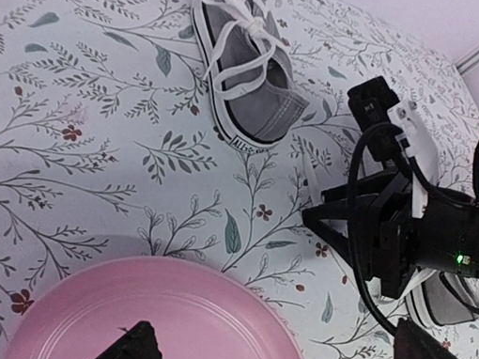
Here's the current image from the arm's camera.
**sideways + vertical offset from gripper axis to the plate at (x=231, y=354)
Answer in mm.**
The alignment correction needed for the plate at (x=231, y=354) in the gripper frame is 30 millimeters left and 105 millimeters down.

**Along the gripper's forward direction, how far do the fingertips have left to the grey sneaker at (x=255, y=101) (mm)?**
It's 192 millimeters.

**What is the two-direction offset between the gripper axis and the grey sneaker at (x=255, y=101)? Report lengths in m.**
Move the gripper 0.016 meters left and 0.035 meters up.

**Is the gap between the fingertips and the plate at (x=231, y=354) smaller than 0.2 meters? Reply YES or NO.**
YES

